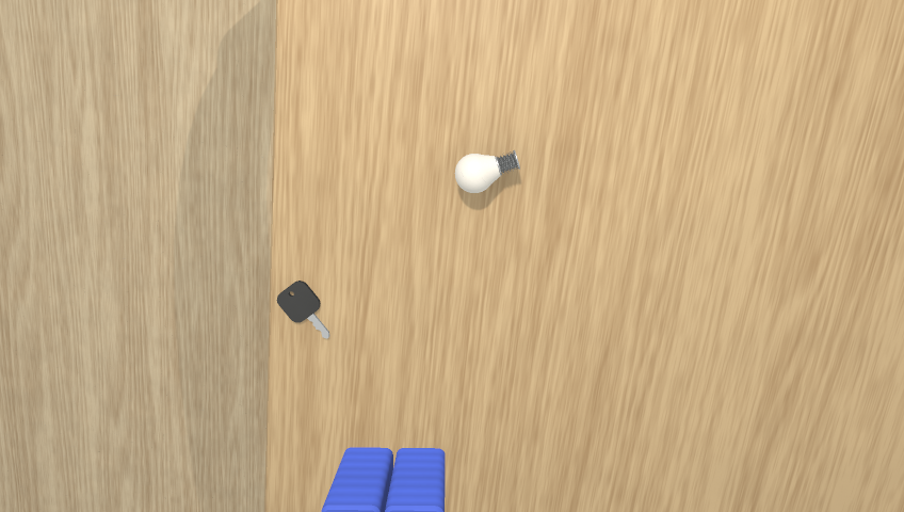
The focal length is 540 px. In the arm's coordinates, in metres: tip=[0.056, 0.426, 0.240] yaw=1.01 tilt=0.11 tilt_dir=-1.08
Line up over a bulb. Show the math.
Bulb: pixel (483, 170)
Spot straight below the gripper: (460, 228)
Offset right in the image ≈ 0.015 m
Offset up in the image ≈ 0.044 m
Image right, in the arm's axes = (cos(yaw), sin(yaw)) = (cos(1.01), sin(1.01)) = (0.532, 0.847)
Image up, in the arm's axes = (-sin(yaw), cos(yaw)) = (-0.847, 0.532)
Move = offset right · image right + offset up · image up = 0.015 · (0.532, 0.847) + 0.044 · (-0.847, 0.532) = (-0.029, 0.036) m
New position = tip + move = (0.056, 0.426) + (-0.029, 0.036) = (0.027, 0.462) m
Distance to move = √((-0.029)² + 0.036²) = 0.046 m
Already lined up (within 0.02 m)? 0.046 ≥ 0.02, so no
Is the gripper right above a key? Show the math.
Key: pixel (302, 305)
Spot straight below the gripper: (460, 228)
Offset right in the image ≈ -0.119 m
Offset up in the image ≈ -0.062 m
Image right, in the arm's axes = (cos(yaw), sin(yaw)) = (cos(1.01), sin(1.01)) = (0.532, 0.847)
Image up, in the arm's axes = (-sin(yaw), cos(yaw)) = (-0.847, 0.532)
Move = offset right · image right + offset up · image up = -0.119 · (0.532, 0.847) + (-0.062) · (-0.847, 0.532) = (-0.011, -0.134) m
New position = tip + move = (0.056, 0.426) + (-0.011, -0.134) = (0.045, 0.292) m
Distance to move = √((-0.011)² + (-0.134)²) = 0.134 m
Lined up (within 0.02 m)? 0.134 ≥ 0.02, so no
